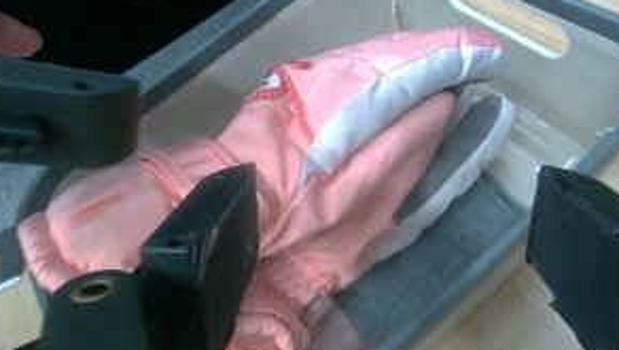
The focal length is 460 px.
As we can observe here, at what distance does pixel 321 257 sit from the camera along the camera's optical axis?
7.00 inches

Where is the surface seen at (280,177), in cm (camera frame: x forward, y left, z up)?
(15.9, 0.9, -0.1)

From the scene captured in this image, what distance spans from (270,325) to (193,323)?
0.096 metres

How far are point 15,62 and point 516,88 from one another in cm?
24.7

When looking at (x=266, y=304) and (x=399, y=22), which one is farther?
(x=399, y=22)

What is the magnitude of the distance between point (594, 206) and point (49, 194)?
9.94 inches

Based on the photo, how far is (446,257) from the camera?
23.9 centimetres

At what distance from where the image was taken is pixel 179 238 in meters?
0.072

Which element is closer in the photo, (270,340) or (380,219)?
(270,340)

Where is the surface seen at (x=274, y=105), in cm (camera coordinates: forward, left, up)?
(17.6, 1.3, 2.6)

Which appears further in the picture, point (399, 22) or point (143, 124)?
point (399, 22)

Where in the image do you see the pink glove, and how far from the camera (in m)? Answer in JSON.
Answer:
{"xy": [325, 179], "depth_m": 0.168}

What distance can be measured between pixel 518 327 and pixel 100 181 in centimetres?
19.4

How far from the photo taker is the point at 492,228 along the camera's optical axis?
0.239m

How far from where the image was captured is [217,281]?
0.251ft

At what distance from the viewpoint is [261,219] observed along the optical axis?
15.3 centimetres

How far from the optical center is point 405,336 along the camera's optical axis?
0.488ft

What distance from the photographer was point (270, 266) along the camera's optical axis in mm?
172
